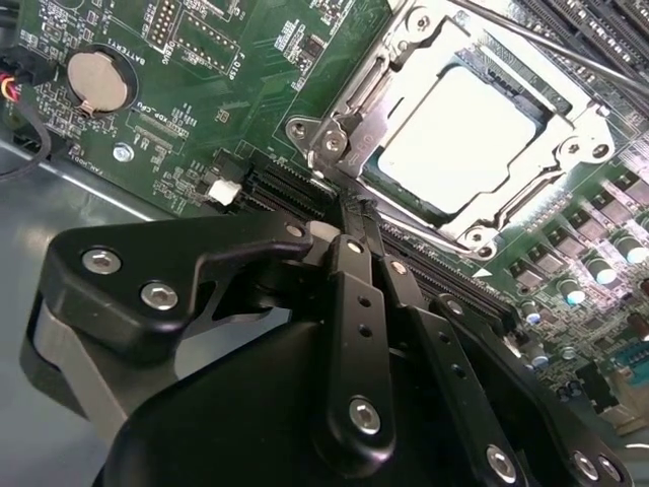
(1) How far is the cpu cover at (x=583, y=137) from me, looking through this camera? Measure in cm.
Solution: 13.6
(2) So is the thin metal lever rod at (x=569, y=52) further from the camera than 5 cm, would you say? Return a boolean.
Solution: true
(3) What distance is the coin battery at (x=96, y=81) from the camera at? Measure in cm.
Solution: 13.5
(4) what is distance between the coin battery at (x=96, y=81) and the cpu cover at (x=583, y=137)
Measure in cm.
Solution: 16.7
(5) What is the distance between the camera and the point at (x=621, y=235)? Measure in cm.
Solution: 16.3
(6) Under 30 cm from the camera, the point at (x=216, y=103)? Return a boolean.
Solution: true
